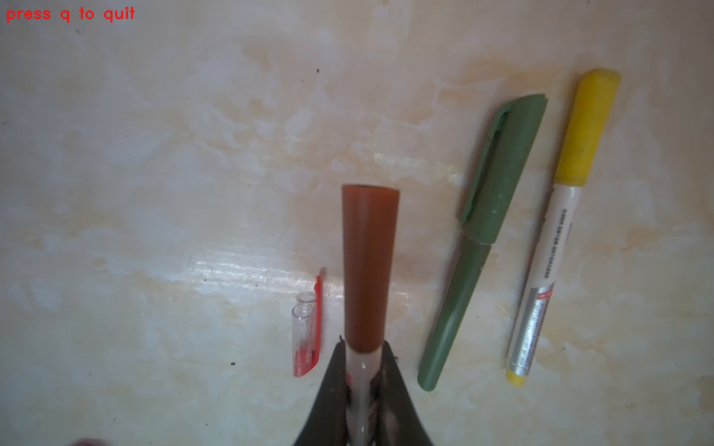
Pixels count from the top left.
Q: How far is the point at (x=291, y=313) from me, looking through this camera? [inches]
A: 5.0 inches
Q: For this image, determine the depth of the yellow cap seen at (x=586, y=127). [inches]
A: 3.9 inches
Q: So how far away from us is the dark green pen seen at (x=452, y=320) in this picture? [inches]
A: 4.8 inches
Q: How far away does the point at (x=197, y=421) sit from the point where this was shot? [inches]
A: 5.6 inches
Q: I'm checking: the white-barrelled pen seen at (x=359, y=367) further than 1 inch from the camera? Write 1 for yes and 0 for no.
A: 1
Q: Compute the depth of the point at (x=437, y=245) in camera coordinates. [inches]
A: 4.8 inches
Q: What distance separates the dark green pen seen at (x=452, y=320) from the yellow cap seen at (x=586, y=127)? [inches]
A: 3.8 inches
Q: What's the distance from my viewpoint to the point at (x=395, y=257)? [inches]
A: 4.8 inches
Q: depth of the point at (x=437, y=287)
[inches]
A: 5.0 inches
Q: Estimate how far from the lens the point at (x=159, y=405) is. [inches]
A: 5.4 inches
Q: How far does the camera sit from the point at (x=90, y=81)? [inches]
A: 3.9 inches
